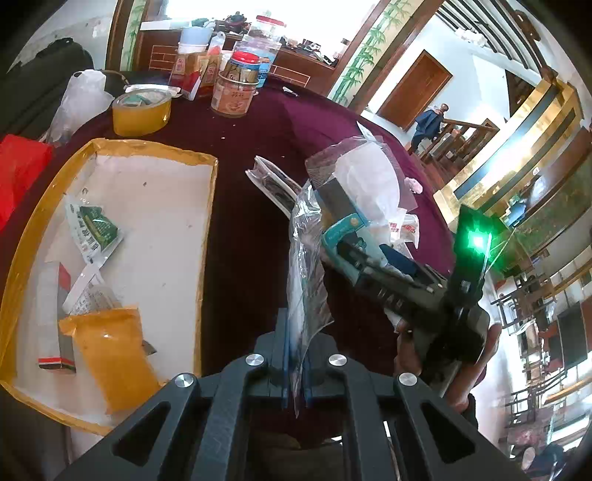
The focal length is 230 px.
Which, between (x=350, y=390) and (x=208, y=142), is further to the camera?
(x=208, y=142)

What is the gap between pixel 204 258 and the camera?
20.7cm

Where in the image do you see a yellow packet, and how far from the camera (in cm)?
[111, 348], 10.8 cm

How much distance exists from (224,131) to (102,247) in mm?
290

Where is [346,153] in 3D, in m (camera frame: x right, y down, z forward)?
(0.079, -0.147, 0.301)

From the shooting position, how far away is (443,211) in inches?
76.05

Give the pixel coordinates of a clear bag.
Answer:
(307, 281)

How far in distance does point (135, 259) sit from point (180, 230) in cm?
5.7

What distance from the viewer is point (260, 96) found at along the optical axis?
492 millimetres

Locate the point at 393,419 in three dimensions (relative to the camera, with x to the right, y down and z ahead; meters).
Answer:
(0.034, 0.055, 0.056)

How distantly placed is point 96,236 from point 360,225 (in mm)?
291

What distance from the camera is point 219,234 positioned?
243 millimetres

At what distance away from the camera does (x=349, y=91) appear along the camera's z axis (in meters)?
1.179

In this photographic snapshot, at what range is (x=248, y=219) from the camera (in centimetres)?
27.0

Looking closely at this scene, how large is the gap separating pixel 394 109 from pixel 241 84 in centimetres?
477.1

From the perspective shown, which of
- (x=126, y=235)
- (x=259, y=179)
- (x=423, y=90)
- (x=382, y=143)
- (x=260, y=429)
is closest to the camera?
(x=260, y=429)

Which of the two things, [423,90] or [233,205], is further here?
[423,90]

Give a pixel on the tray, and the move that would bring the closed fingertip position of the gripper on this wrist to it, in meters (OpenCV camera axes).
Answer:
[207,207], offset (-0.094, -0.087, 0.107)

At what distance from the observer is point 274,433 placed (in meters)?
0.159

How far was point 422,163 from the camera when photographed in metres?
2.788
